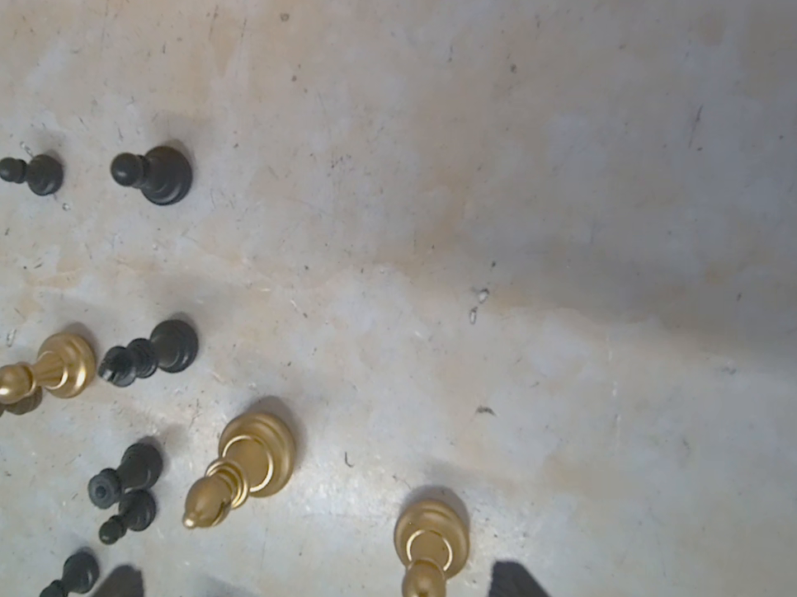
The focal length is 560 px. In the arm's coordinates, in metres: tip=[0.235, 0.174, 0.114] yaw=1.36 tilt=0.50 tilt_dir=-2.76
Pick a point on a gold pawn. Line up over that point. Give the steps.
Gold pawn: pixel (428, 549)
Spot straight below the gripper: (409, 389)
Error right in the picture ≈ 0.010 m
Error up in the picture ≈ -0.045 m
Picture right, in the arm's axes = (cos(yaw), sin(yaw)) = (cos(1.36), sin(1.36)) = (0.209, 0.978)
Picture up, in the arm's axes = (-sin(yaw), cos(yaw)) = (-0.978, 0.209)
Move = error right × picture right + error up × picture up = 0.010 × (0.209, 0.978) + (-0.045) × (-0.978, 0.209) = (0.046, 0.000) m
New position = tip + move = (0.235, 0.174) + (0.046, 0.000) = (0.281, 0.174) m
Distance to move = √(0.046² + 0.000²) = 0.046 m
Lined up before moving (within 0.02 m)? 0.046 ≥ 0.02, so no
